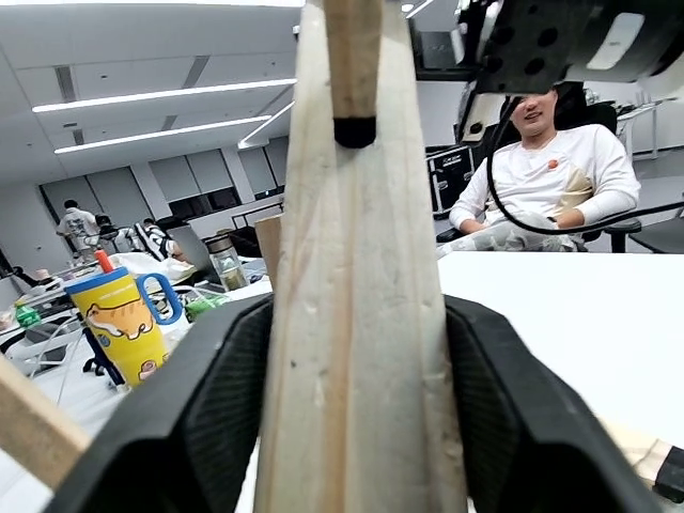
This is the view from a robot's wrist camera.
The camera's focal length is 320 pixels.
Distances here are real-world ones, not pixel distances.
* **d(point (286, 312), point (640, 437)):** 0.282 m
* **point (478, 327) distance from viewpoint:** 0.067 m
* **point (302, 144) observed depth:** 0.095 m
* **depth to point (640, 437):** 0.224 m
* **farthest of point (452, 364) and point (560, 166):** point (560, 166)
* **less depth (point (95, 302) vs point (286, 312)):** point (286, 312)
